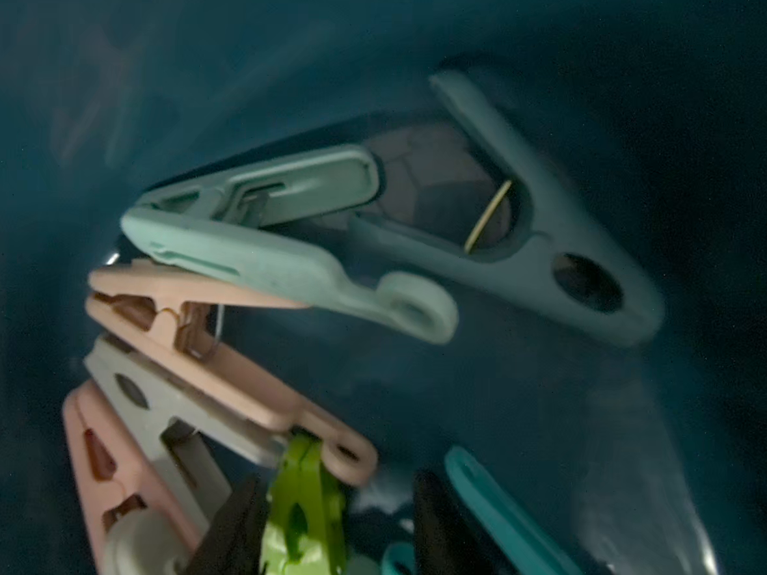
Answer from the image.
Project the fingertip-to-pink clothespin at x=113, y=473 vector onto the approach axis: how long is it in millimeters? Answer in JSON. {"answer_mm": 9}
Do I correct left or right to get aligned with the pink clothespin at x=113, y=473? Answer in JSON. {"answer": "left"}
